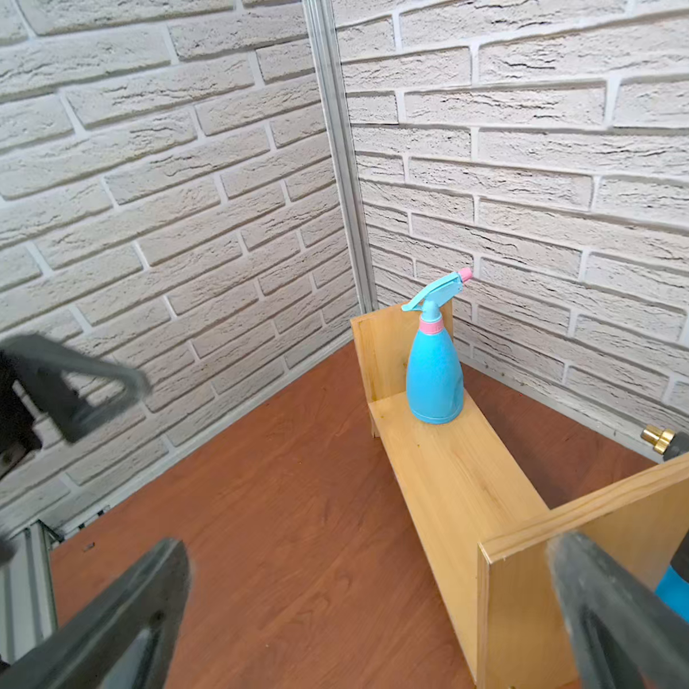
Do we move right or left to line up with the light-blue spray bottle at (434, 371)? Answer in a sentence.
In the photo, the light-blue spray bottle at (434, 371) is found to the right of the gripper.

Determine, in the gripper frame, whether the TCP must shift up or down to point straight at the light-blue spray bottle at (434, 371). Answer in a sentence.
In the gripper frame, pointing straight at the light-blue spray bottle at (434, 371) requires the gripper to move down.

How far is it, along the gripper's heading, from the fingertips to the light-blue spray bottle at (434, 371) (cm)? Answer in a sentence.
The axial distance from the jaws to the light-blue spray bottle at (434, 371) is 38.7 cm.

